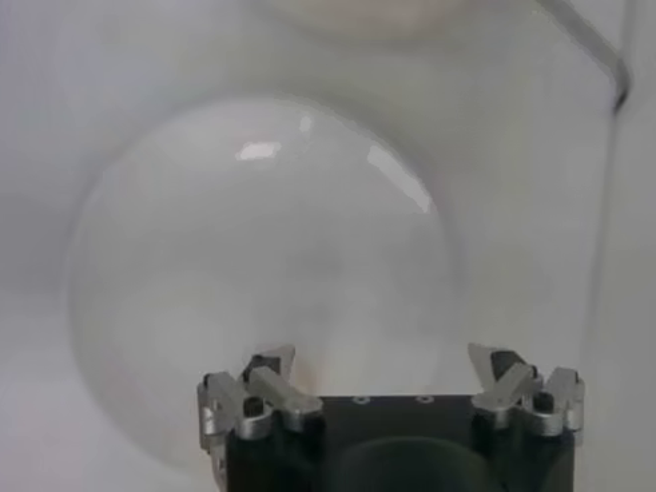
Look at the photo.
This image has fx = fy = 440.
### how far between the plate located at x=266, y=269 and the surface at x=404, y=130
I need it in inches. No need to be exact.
Estimated: 7 inches.

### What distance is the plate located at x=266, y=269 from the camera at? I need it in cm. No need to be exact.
I'd say 38 centimeters.

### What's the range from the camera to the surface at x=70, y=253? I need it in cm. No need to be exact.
Close to 33 centimeters.

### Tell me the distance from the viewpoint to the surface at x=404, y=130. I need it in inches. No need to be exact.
About 16 inches from the camera.

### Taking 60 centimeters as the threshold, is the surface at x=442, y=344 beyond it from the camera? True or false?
False

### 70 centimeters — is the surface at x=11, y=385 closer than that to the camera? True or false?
True

